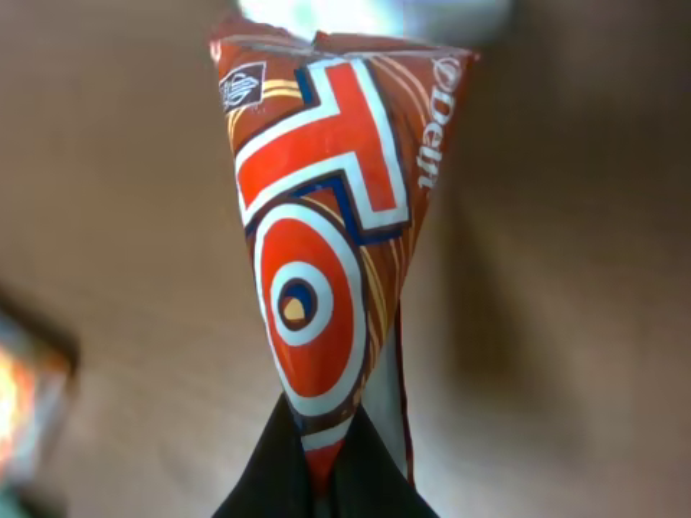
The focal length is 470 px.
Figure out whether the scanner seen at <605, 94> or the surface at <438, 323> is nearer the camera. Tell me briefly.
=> I can't spot any scanner.
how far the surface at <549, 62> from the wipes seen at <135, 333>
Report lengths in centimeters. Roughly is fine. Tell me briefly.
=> I don't see the wipes anywhere in the frame.
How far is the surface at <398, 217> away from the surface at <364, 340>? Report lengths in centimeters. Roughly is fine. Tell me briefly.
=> Around 2 cm.
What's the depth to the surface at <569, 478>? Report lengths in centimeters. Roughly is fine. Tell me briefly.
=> Estimated at 17 cm.
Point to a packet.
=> <326, 216>
